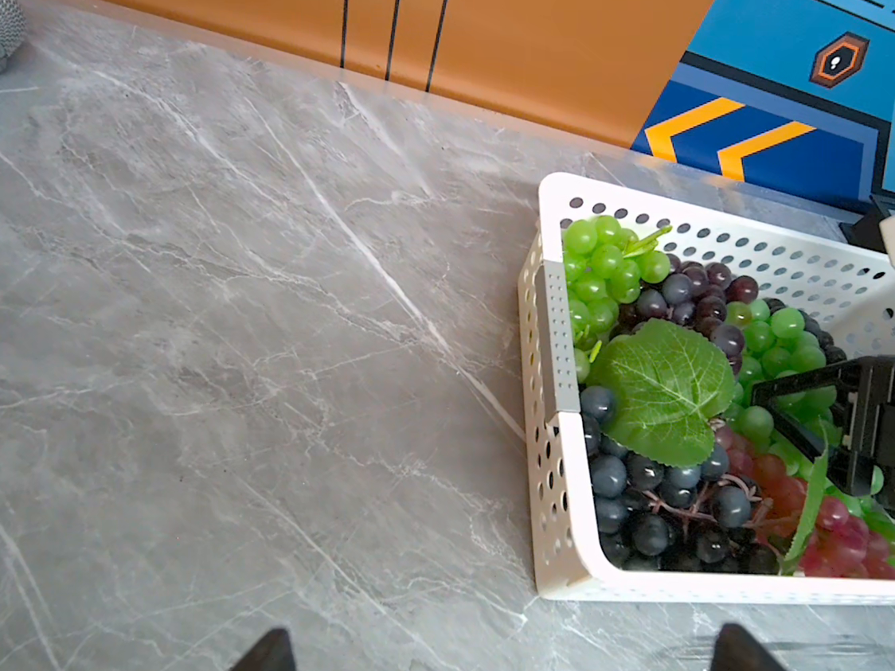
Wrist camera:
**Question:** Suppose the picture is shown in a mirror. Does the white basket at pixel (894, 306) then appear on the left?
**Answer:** yes

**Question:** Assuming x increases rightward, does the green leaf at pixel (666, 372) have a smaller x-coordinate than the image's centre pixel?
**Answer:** no

